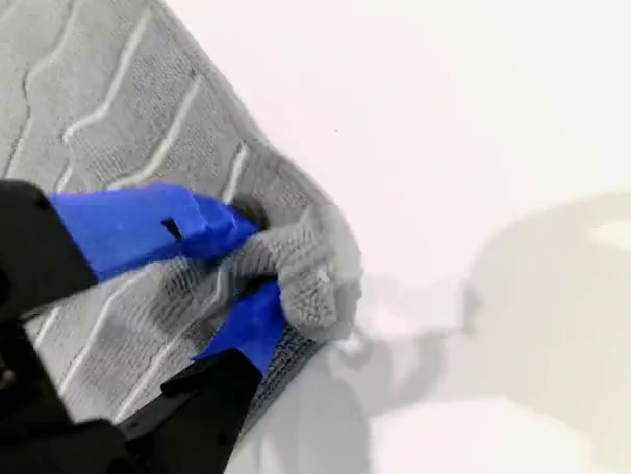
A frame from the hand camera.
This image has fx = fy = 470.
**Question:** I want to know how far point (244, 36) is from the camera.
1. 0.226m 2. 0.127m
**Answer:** 2

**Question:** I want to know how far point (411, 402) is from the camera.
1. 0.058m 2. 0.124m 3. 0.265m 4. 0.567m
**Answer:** 2

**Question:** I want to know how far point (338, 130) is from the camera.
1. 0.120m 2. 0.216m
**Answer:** 1

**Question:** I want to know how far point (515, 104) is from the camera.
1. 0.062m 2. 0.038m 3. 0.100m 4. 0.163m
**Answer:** 3

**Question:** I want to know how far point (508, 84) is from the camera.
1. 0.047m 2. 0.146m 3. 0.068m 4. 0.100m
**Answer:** 4

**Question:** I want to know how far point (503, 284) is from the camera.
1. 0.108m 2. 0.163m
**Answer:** 1

